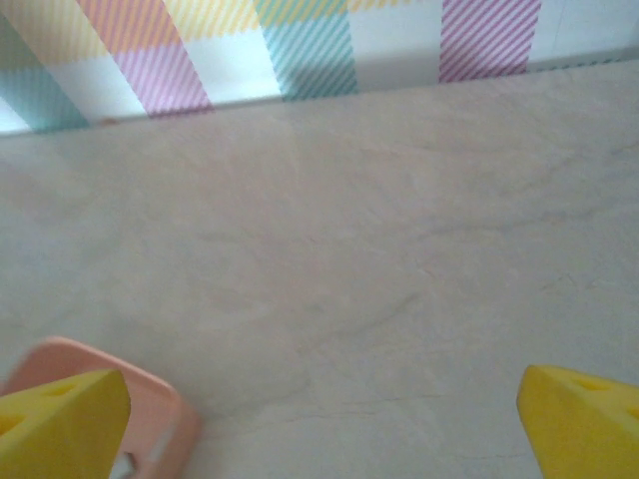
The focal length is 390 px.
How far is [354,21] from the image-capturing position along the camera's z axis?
38.3 cm

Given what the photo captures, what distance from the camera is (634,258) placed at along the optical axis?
260mm

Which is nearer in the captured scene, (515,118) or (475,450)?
(475,450)

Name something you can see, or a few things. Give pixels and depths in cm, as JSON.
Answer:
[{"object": "tray", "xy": [161, 407], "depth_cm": 27.0}]

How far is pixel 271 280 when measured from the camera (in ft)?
1.017

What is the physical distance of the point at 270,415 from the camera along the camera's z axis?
252mm

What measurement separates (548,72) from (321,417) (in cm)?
37.9

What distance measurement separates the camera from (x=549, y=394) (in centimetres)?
8.1

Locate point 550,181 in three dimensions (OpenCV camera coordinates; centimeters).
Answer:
(18.7, -4.7, 30.8)

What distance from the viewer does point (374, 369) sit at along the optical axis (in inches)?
10.03

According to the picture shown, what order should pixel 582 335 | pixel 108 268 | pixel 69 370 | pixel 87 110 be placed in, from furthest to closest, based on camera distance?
pixel 87 110 > pixel 108 268 > pixel 69 370 > pixel 582 335

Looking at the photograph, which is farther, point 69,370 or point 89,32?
point 89,32

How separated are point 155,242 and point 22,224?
176mm

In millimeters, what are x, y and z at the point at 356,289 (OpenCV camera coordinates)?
(31, 36, 290)

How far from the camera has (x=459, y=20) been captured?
376 mm

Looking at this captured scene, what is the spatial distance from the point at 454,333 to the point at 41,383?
28.7 cm

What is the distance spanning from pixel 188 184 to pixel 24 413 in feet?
1.135

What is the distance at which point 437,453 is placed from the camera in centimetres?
22.1
